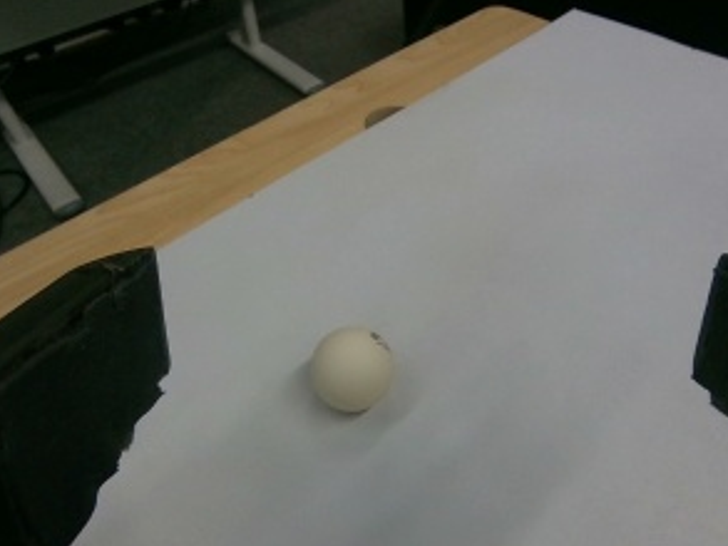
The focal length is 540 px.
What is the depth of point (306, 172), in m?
0.387
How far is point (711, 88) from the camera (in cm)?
44.5
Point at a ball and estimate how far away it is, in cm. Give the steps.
Position in the image: (351, 371)
Edge pixels: (352, 328), (352, 413)
Span in pixels = 413 - 328 = 85 px
Actual span ≈ 3.8 cm
Distance = focal length * actual span / span in pixels = 540 * 3.8 / 85 = 24.1 cm
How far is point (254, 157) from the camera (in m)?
0.436
